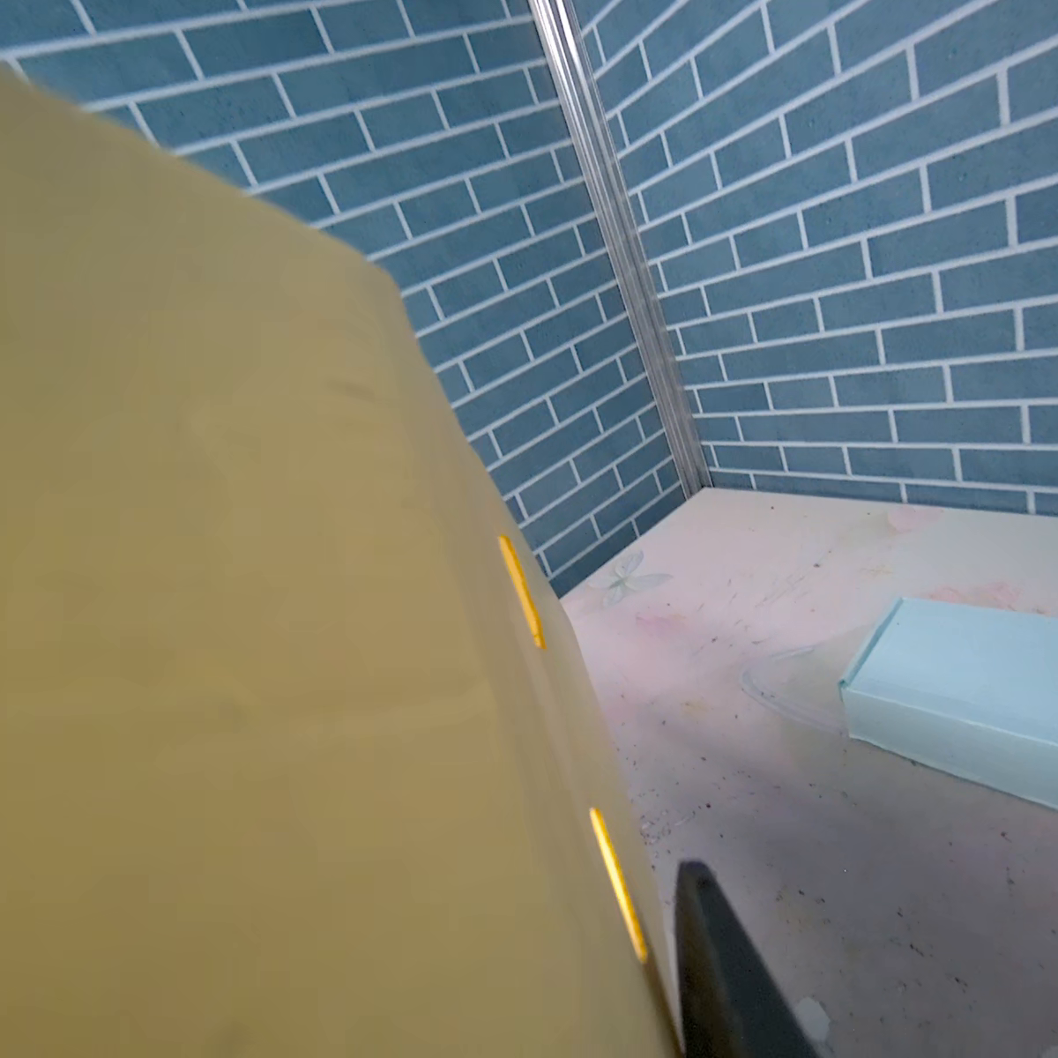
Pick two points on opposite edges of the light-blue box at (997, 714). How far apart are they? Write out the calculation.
True span ≈ 11.2 cm
Opposite edges: (980, 783), (1022, 614)
Span in the image = sqrt((1022 - 980)^2 + (783 - 614)^2) = 174 px
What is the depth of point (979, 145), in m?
0.473
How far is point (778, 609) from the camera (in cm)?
57.7
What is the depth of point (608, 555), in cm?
88.3
